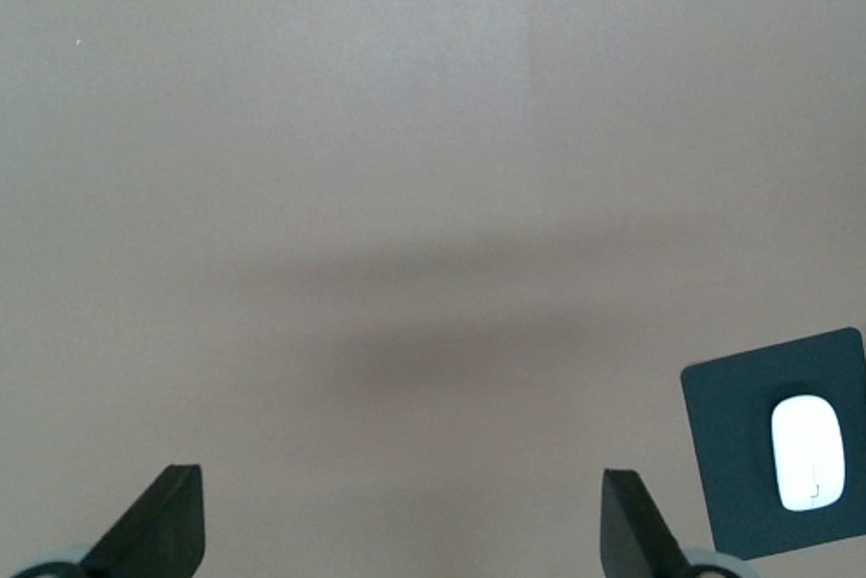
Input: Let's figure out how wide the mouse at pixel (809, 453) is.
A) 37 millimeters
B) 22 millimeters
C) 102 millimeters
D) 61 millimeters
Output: D)
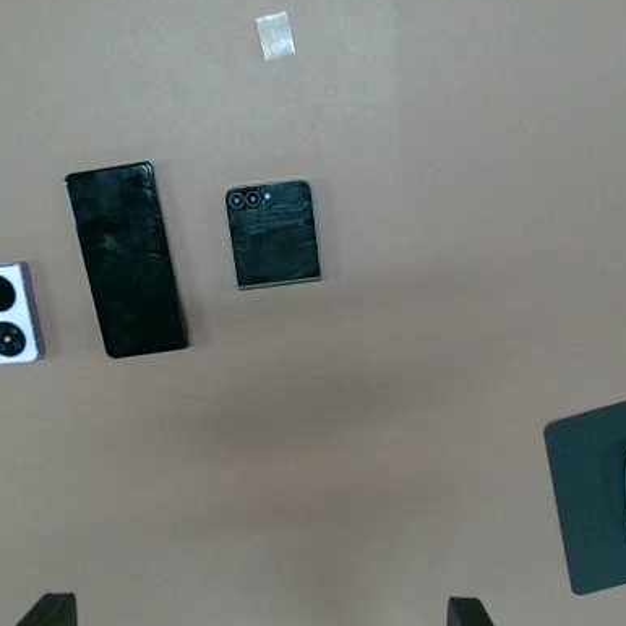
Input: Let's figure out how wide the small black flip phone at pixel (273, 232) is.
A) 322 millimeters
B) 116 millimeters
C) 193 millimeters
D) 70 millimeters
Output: D)
